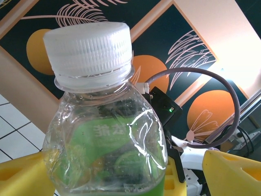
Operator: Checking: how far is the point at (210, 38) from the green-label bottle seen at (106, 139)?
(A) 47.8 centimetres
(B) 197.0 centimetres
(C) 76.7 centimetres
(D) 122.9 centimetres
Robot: C
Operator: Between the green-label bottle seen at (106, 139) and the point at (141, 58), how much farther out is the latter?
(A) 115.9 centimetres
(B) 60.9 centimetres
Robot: B
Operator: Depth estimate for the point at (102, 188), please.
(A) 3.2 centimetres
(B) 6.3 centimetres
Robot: B
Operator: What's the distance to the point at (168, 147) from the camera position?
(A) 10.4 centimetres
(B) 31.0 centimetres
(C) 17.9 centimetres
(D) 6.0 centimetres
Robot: C
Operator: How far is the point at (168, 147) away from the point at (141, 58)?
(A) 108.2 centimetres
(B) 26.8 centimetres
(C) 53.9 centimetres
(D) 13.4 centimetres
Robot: C
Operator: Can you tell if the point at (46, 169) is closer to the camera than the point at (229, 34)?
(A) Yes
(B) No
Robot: A
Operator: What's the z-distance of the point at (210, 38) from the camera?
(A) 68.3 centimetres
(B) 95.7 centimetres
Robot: A
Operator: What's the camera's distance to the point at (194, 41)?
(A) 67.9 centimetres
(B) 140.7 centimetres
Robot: A
